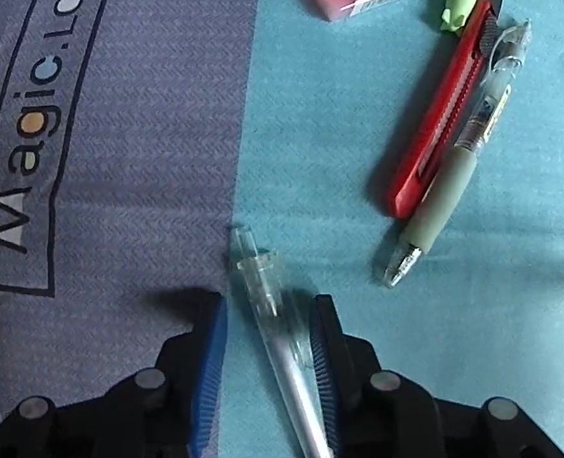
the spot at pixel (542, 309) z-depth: 13cm
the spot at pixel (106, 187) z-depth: 12cm
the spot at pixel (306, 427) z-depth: 12cm
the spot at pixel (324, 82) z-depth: 13cm
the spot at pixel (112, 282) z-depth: 12cm
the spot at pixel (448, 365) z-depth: 13cm
